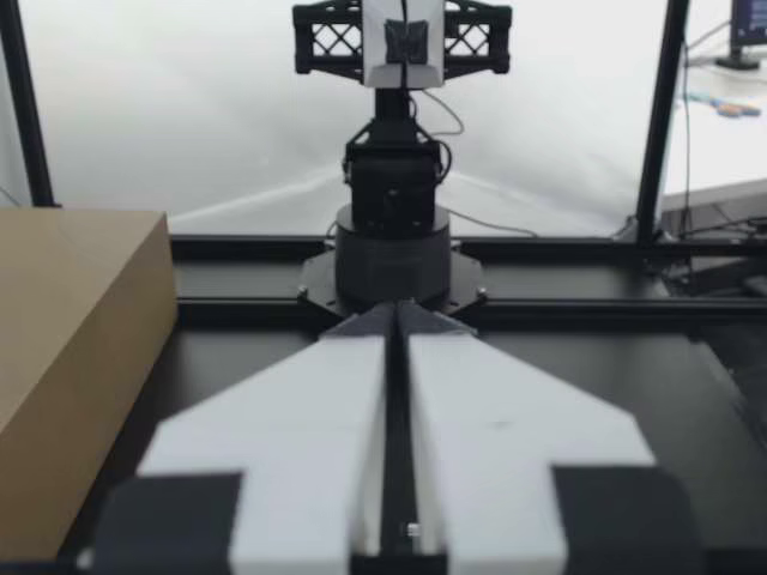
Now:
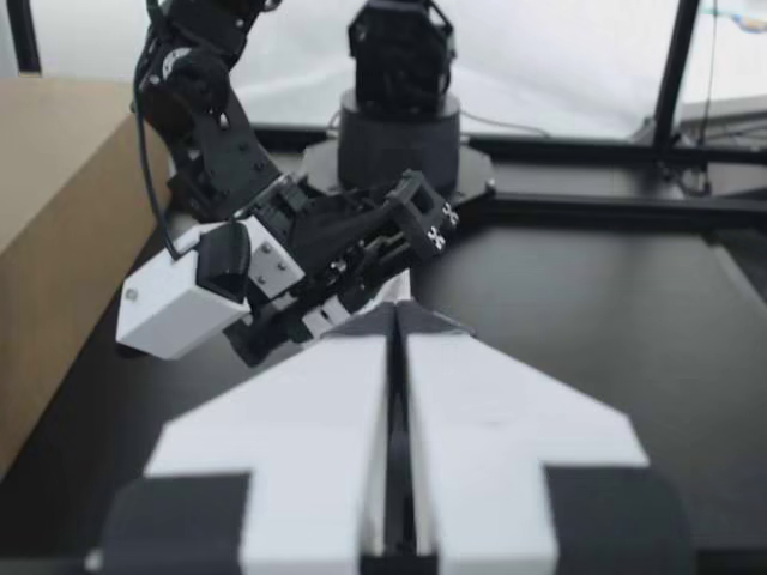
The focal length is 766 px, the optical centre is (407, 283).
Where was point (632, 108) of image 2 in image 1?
[615, 205]
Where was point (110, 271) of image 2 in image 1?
[121, 398]
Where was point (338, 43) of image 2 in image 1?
[332, 152]
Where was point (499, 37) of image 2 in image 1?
[485, 143]
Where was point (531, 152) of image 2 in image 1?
[521, 254]
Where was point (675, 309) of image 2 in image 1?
[665, 413]
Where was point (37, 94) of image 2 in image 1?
[51, 229]
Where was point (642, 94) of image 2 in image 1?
[624, 191]
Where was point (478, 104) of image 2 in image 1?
[468, 206]
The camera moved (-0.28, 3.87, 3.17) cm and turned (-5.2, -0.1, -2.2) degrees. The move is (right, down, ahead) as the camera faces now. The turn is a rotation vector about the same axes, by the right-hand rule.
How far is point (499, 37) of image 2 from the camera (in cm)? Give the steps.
Match in image 1: (485, 143)
Lens distortion: small
Without the rotation = (485, 143) rotated by (5.2, 0.1, 2.2) degrees = (495, 73)
Shift in y = 73 − 37 = 36 px
Pixels from centre = 73 − 283 = -210 px
Depth = (focal length × move down − pixels from centre × move ahead) / shift = (766 × 3.87 − (-210) × 3.17) / 36 = (2964.42 − (-665.7)) / 36 = 3630.12 / 36 = 100.8 cm
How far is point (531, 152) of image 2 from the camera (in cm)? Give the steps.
Match in image 1: (521, 254)
Lens distortion: small
Without the rotation = (521, 254) rotated by (5.2, 0.1, 2.2) degrees = (526, 188)
Shift in y = 188 − 152 = 36 px
Pixels from centre = 188 − 283 = -95 px
Depth = (focal length × move down − pixels from centre × move ahead) / shift = (766 × 3.87 − (-95) × 3.17) / 36 = (2964.42 − (-301.15)) / 36 = 3265.57 / 36 = 90.7 cm
